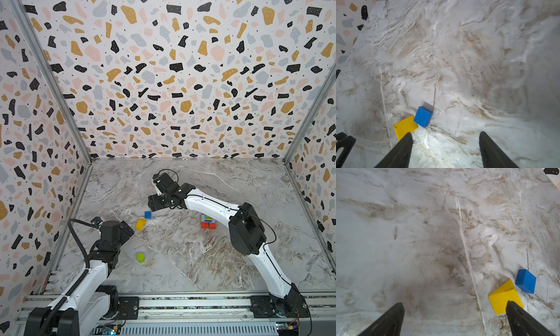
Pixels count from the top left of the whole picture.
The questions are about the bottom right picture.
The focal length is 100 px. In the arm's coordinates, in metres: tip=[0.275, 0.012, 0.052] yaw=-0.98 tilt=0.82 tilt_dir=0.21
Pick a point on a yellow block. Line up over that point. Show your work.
Yellow block: at (504, 296)
Going straight down, the gripper lands at: (441, 301)
Offset right in the image ≈ 0.092 m
Offset up in the image ≈ 0.004 m
Image right, in the arm's axes = (cos(yaw), sin(yaw)) = (cos(-0.98), sin(-0.98)) = (0.557, -0.830)
Image up, in the arm's axes = (-sin(yaw), cos(yaw)) = (0.830, 0.557)
Move = offset right × image right + offset up × image up = 0.092 × (0.557, -0.830) + 0.004 × (0.830, 0.557) = (0.055, -0.074) m
Target = tip + move = (0.275, 0.012) + (0.055, -0.074) = (0.330, -0.062) m
Length of the move = √(0.055² + (-0.074)²) = 0.092 m
Lined up already (within 0.02 m)? 0.092 ≥ 0.02, so no
